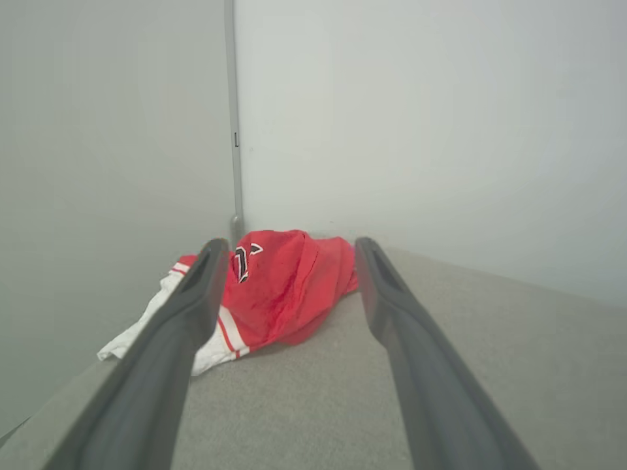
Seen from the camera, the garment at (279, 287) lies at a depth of 0.31 metres.
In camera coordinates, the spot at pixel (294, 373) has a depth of 0.28 metres.
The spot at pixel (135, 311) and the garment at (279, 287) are 0.50 metres apart.
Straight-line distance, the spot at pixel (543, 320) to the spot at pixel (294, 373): 0.27 metres.
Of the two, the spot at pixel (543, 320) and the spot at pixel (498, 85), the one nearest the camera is the spot at pixel (543, 320).
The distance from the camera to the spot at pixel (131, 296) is 0.64 metres.
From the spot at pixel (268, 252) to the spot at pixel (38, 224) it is 0.40 metres.
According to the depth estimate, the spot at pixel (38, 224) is 0.46 metres from the camera.
